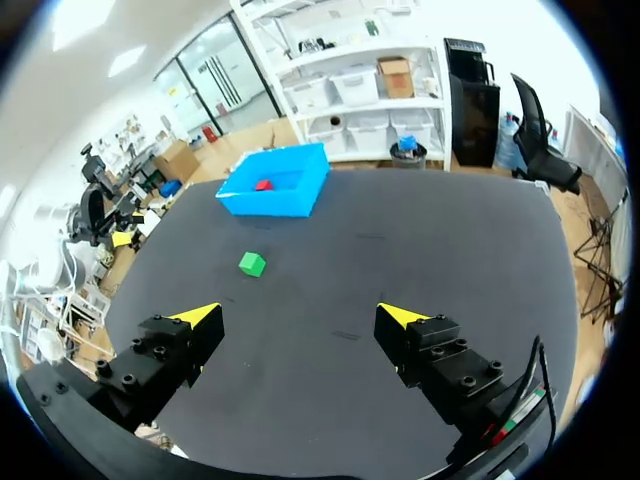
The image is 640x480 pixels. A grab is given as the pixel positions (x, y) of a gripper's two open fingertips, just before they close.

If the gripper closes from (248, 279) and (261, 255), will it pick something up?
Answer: Yes

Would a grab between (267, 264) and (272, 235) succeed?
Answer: No

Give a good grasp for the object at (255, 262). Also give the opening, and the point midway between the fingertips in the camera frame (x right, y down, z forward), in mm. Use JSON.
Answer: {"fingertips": [[247, 281], [262, 253]], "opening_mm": 58, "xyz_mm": [-94, 60, 363]}

